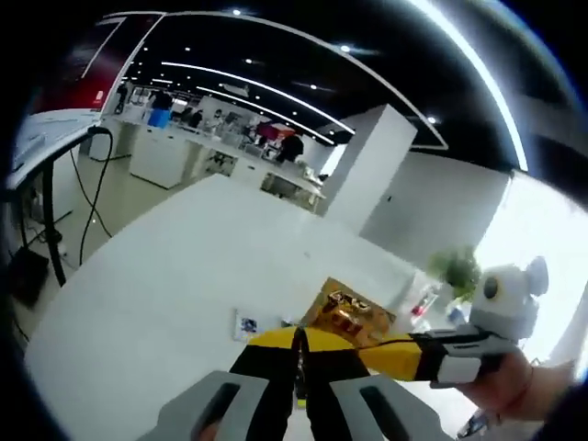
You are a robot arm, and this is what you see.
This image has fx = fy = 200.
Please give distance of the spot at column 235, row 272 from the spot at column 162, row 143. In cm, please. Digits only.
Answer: 256.3
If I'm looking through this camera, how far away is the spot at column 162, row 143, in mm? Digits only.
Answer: 1792
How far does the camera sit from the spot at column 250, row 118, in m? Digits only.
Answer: 4.536
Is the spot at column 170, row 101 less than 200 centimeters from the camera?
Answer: no
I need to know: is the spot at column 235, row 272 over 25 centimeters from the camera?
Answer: yes
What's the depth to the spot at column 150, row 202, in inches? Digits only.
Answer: 64.4
